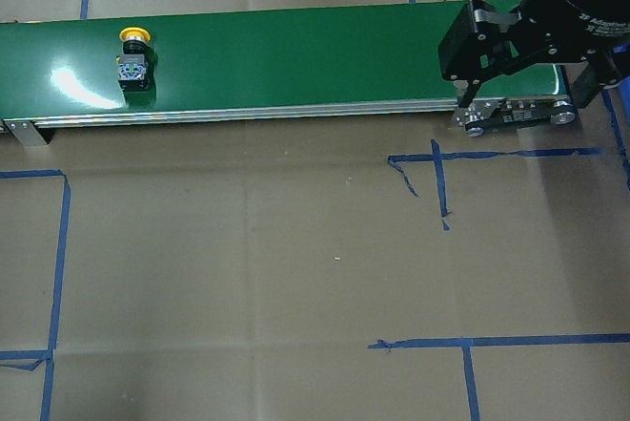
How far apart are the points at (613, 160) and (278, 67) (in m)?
0.450
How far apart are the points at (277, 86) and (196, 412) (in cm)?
40.9
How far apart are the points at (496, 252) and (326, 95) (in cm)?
28.5
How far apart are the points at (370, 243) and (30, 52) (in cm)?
51.7
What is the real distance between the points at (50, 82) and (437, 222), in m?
0.531
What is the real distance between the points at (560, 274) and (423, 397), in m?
0.228
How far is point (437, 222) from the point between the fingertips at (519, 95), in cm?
32.7
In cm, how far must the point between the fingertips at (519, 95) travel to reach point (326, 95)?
32.9
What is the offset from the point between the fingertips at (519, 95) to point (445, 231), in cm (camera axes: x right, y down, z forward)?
3.5, 13.4, 30.1
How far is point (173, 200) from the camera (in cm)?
86.8
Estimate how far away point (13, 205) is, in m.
0.879
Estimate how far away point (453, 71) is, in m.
0.482
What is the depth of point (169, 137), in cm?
90.7
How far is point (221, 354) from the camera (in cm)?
78.7
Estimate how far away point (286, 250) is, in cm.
83.2
